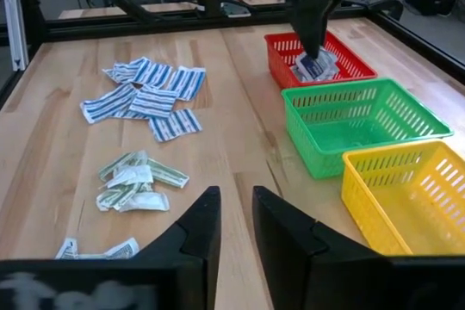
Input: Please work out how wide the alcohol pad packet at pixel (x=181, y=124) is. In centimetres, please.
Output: about 6.1 cm
